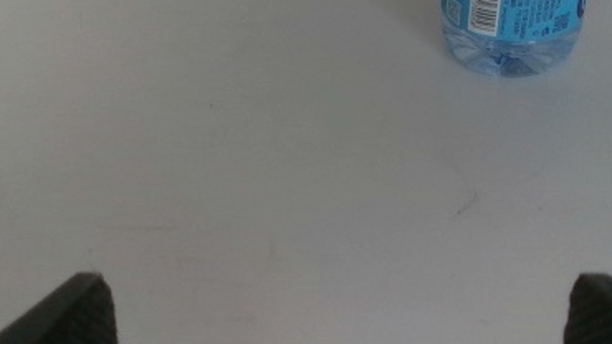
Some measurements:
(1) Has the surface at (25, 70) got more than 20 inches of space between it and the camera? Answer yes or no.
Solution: No.
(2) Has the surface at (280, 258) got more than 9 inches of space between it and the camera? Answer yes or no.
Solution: Yes.
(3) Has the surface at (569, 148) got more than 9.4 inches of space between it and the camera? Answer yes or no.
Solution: Yes.
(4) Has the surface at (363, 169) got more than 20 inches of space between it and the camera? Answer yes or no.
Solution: No.
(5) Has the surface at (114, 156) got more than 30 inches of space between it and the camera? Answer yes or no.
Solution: No.
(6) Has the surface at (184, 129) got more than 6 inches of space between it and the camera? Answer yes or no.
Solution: Yes.
